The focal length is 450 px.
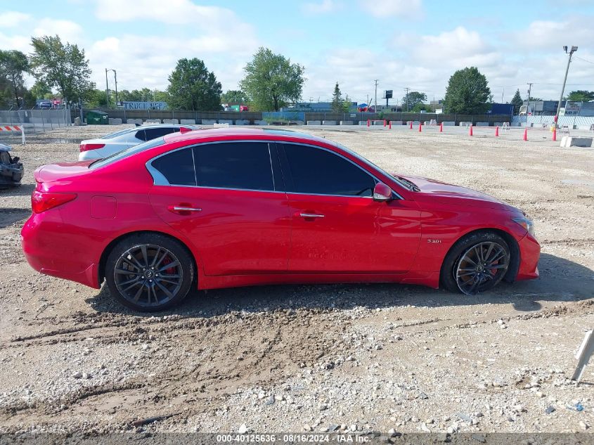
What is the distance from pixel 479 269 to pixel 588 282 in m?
1.64

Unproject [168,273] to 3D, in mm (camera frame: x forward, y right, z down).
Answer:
(4371, -1257, 501)

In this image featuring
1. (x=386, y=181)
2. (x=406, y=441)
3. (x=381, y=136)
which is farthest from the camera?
(x=381, y=136)

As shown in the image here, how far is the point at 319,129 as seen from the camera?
167 feet

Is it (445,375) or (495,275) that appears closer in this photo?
(445,375)

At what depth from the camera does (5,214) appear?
27.2ft

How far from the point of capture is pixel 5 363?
3537 mm

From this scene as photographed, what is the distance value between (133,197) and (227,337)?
157cm

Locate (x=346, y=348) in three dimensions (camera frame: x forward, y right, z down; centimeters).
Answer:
(384, 43, 108)

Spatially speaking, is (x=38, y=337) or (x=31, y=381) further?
(x=38, y=337)

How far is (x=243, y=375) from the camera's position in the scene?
3432mm

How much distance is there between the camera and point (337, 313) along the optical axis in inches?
176

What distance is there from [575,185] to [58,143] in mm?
24236

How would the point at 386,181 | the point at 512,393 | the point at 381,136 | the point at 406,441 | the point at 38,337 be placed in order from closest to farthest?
1. the point at 406,441
2. the point at 512,393
3. the point at 38,337
4. the point at 386,181
5. the point at 381,136

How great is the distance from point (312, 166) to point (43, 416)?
3072mm

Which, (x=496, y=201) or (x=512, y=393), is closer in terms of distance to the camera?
(x=512, y=393)

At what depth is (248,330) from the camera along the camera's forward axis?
414 centimetres

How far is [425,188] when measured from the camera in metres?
5.13

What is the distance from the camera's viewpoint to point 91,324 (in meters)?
4.20

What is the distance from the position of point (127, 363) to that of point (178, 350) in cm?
41

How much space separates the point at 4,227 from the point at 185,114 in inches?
2513

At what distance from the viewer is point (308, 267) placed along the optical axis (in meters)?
4.57

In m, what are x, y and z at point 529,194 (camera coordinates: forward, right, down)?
(11.30, 5.87, -0.71)
